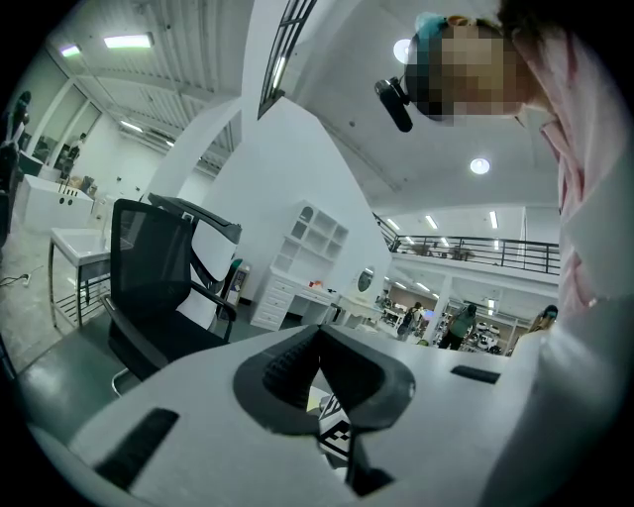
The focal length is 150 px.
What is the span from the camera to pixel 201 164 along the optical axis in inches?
131.90

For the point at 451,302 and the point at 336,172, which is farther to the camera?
the point at 451,302

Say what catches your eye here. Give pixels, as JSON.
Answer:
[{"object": "black office chair", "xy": [158, 287]}, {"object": "pink sleeve", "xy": [573, 178]}]

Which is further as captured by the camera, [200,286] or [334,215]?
[334,215]

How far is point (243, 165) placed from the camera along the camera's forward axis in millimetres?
1952

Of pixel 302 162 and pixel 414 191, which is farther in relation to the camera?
pixel 414 191

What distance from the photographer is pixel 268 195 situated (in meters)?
2.144

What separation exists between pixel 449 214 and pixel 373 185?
3566 mm

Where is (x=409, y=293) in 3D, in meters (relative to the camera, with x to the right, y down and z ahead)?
(4.270, 1.906, 6.033)

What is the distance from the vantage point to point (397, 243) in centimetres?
588.7

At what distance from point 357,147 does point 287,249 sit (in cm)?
545.2

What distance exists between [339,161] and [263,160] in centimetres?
140.5

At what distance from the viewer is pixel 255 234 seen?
6.948ft

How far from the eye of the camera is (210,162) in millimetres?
3379

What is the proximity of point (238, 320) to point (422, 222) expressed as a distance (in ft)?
26.421

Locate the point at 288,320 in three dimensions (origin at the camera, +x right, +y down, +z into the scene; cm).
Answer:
(-46.1, 116.2, 237.7)

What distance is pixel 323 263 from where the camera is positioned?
249.9 centimetres

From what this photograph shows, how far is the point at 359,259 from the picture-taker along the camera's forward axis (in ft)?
9.639
